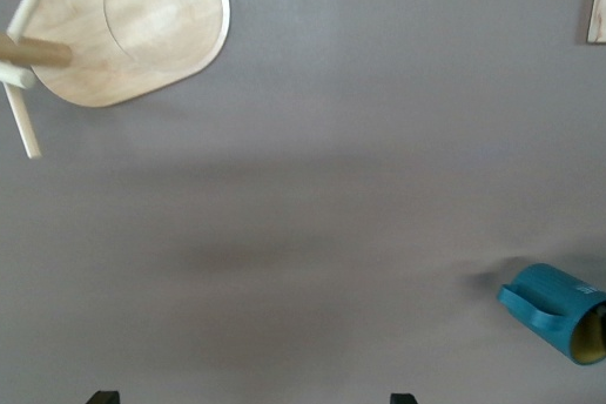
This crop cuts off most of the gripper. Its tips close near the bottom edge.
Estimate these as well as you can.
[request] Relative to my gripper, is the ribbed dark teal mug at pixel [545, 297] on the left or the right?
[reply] That's right.
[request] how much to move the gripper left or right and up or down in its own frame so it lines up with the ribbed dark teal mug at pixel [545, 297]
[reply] It's 297 millimeters to the right and 43 millimeters down.
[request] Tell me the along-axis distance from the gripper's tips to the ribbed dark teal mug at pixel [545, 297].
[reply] Roughly 335 millimeters.
